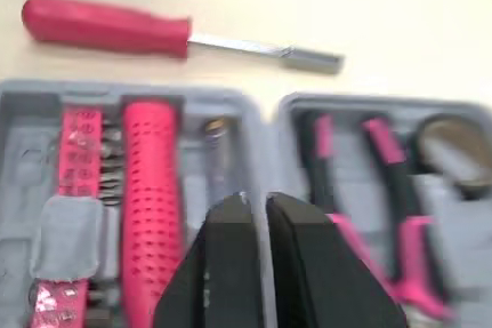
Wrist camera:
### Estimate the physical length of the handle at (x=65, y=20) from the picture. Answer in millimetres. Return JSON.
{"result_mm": 83}

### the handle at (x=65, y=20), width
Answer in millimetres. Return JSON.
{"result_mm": 23}

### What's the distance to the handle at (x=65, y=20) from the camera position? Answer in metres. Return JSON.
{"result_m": 0.223}

